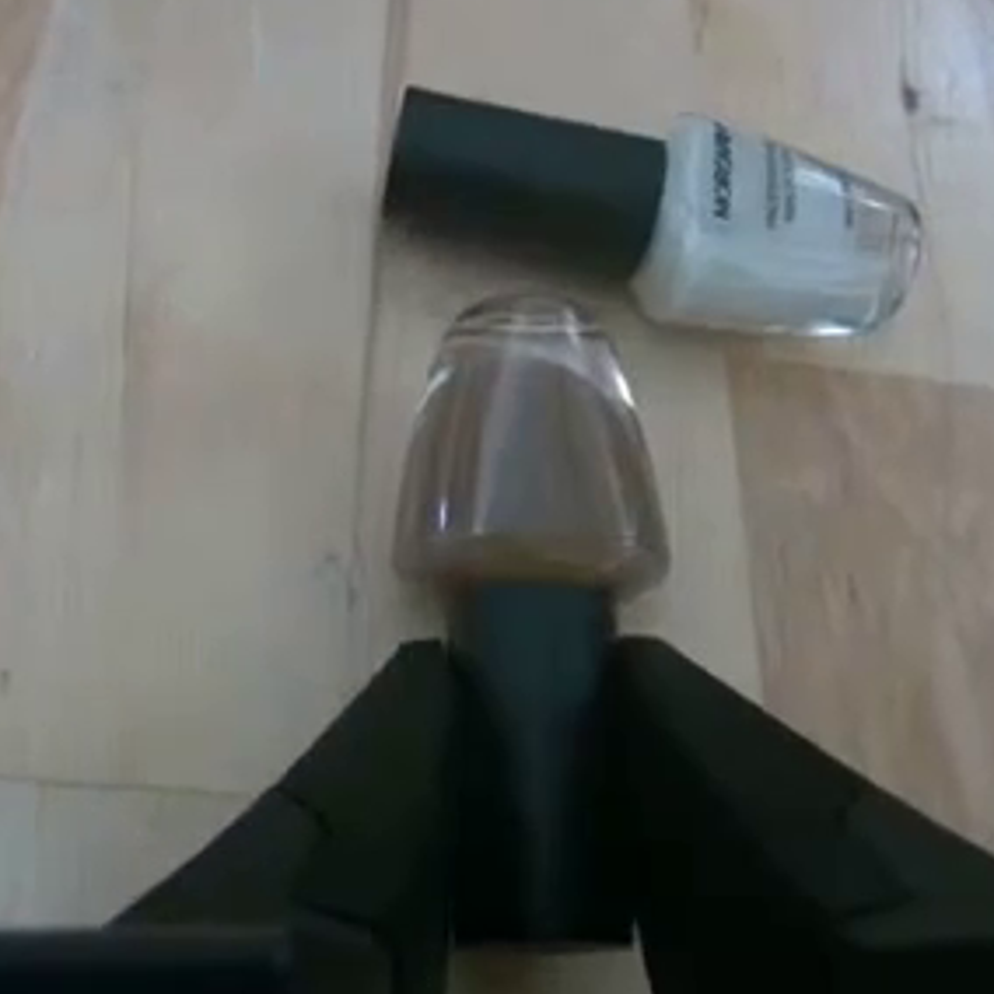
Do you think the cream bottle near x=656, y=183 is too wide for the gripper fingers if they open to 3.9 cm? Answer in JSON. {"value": false}
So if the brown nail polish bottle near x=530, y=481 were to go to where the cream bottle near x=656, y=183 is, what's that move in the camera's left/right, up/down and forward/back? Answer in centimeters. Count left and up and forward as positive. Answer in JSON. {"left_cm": -1.5, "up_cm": 3.3, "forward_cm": 1.8}
